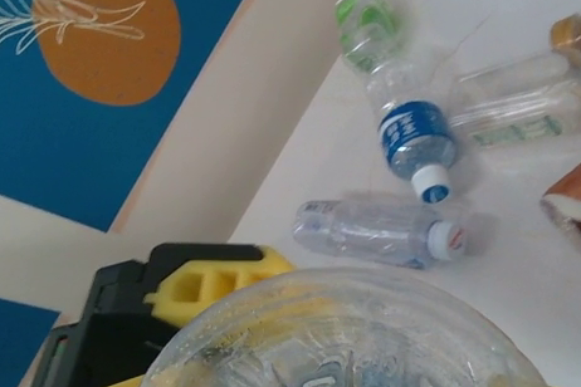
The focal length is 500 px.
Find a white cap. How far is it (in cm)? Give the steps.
Pixel: (430, 180)
Edges: (415, 192), (448, 175)
Size in the image = √((448 − 415)² + (192 − 175)²) = 37 px
Physical size ≈ 3.1 cm
Distance = focal length × physical size ÷ size in the image = 500 × 3.1 ÷ 37 = 41.9 cm
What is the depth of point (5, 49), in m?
0.510
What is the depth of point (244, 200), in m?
0.735
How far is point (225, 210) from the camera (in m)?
0.725
